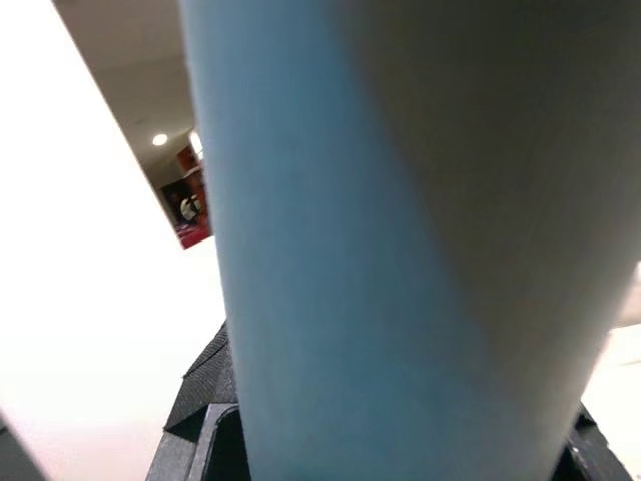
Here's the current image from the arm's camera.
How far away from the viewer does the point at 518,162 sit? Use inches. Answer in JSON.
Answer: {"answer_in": 1.8}
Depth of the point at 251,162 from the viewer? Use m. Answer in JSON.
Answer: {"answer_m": 0.053}
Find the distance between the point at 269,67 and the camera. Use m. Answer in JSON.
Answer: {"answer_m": 0.047}
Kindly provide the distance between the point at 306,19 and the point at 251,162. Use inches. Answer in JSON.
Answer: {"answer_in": 0.7}
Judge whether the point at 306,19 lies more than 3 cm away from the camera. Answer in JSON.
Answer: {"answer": true}
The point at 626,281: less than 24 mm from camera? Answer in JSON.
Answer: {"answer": false}
